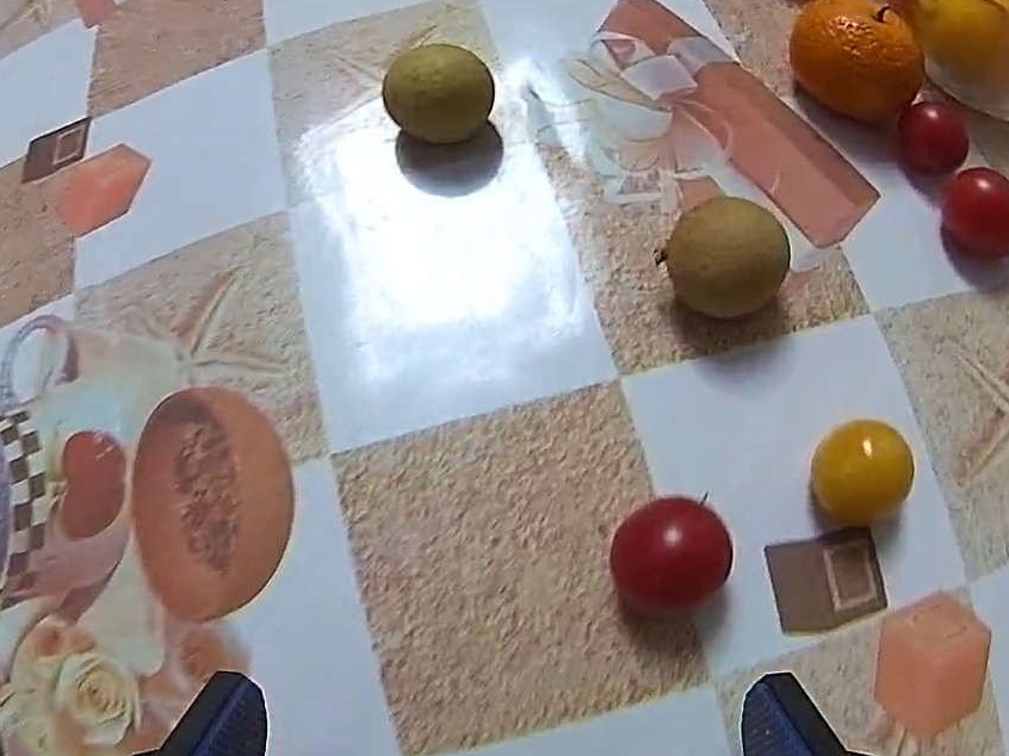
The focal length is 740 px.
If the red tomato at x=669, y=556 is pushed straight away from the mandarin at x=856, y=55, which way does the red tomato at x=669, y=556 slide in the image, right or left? left
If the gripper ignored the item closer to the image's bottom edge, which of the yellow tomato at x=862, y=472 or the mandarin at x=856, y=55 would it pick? the mandarin
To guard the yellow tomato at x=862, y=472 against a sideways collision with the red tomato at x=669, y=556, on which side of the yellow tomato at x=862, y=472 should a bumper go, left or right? left
